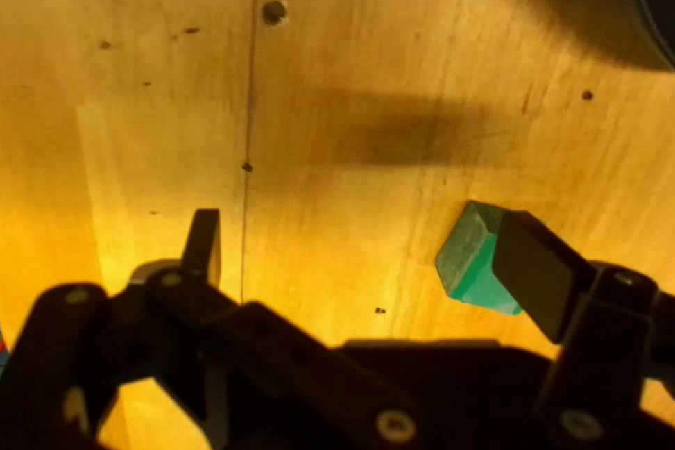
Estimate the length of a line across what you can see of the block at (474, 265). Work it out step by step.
Actual span ≈ 4.9 cm
Edges: (464, 210), (483, 307)
Span in the image = √((483 − 464)² + (307 − 210)²) = 99 px
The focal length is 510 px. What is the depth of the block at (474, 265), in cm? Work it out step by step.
Distance = focal length × actual span / span in the image = 510 × 4.9 / 99 = 25.2 cm
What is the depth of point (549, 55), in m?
0.22
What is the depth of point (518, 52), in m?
0.22
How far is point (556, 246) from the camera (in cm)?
13.2
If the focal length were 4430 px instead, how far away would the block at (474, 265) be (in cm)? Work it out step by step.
Distance = focal length × actual span / span in the image = 4430 × 4.9 / 99 = 219.3 cm
